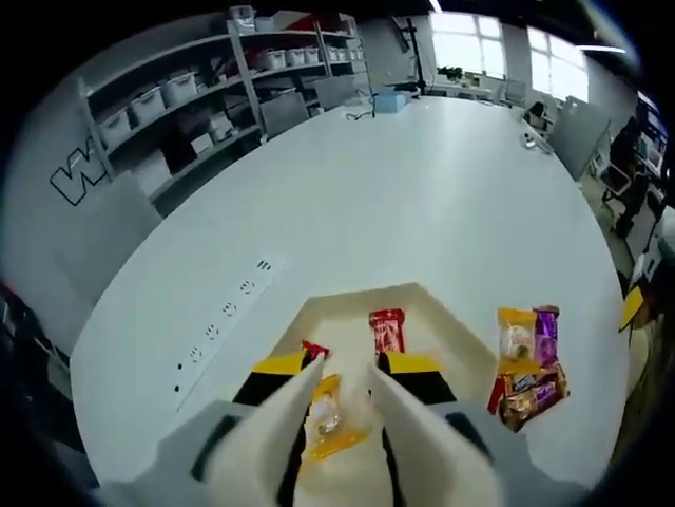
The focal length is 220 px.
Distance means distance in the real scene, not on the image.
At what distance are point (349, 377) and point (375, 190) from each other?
1.045 ft

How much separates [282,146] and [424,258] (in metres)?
0.726

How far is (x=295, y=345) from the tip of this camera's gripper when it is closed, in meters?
0.098

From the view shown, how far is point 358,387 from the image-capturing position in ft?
0.574

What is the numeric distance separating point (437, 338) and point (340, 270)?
144mm

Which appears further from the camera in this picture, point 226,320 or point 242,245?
point 242,245

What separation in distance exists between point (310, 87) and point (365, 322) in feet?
11.286

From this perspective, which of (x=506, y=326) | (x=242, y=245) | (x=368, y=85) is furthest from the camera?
(x=368, y=85)

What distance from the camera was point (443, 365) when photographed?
0.557 feet

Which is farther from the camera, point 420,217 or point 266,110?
point 266,110

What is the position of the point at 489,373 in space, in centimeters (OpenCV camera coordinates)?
(12.1, 9.7, 13.4)

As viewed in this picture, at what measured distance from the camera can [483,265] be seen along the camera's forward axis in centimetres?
23.9

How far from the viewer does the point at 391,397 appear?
0.218ft

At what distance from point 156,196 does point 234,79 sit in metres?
1.224

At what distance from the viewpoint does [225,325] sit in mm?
253

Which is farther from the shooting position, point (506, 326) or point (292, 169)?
point (292, 169)

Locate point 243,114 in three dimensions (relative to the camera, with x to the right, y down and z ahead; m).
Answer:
(-1.079, -1.520, 1.907)

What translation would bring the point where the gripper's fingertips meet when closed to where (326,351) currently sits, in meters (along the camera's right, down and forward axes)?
(-0.012, 0.042, 0.075)

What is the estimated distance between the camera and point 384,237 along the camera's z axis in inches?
12.11

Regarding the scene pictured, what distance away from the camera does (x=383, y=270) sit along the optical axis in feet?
0.880

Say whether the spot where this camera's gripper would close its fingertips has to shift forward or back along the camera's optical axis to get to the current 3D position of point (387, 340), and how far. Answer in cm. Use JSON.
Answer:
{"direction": "forward", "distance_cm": 6.3}

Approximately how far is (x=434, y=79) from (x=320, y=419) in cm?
363.6

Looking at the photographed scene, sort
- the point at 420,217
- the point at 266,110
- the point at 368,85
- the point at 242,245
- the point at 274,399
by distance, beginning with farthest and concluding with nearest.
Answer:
the point at 368,85 > the point at 266,110 > the point at 242,245 > the point at 420,217 > the point at 274,399

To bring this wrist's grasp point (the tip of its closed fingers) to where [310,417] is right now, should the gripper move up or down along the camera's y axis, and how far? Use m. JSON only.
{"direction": "down", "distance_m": 0.084}

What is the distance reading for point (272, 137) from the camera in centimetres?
186.0

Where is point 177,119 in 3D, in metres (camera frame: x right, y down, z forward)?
(-1.547, -1.264, 1.374)

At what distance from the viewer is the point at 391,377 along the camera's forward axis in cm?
7.6
